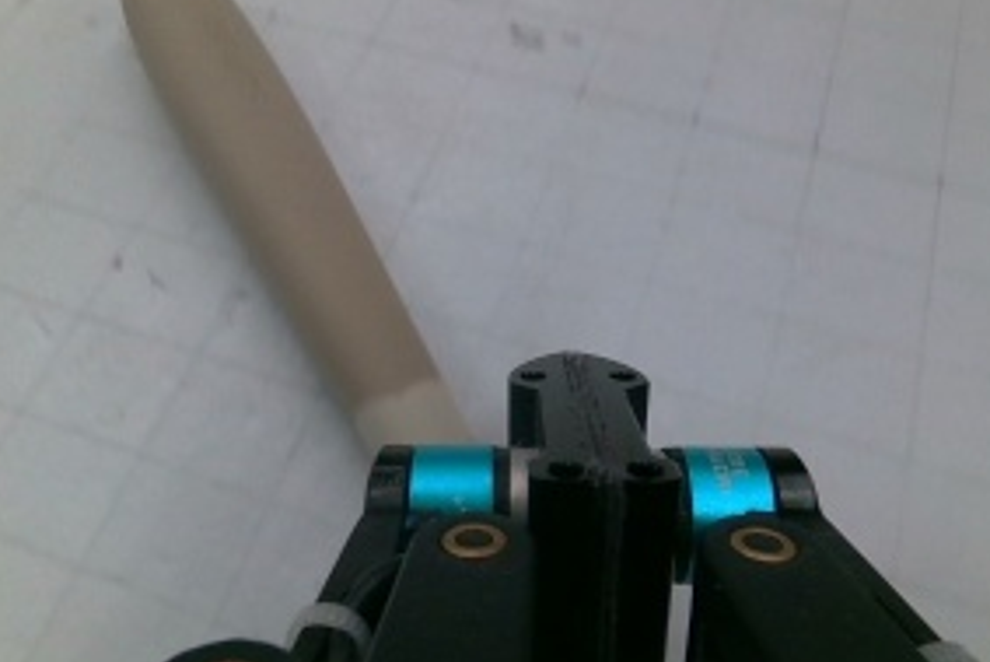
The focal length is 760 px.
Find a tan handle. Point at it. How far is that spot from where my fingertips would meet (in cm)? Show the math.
Where the fingertips would meet: at (562, 435), depth ~ 11.4 cm
Tan handle: at (211, 64), depth ~ 14.8 cm
Forward = object depth - fingertip depth = 14.8 - 11.4 = 3.4 cm
Right of the fingertips ~ -6.5 cm
Down from the fingertips ~ -7.0 cm
Distance = sqrt(forward**2 + right**2 + down**2) = sqrt(3.4**2 + (-6.5)**2 + (-7.0)**2) = 10.1 cm
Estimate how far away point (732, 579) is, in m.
0.061
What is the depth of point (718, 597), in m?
0.062
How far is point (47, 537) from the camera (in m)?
0.120
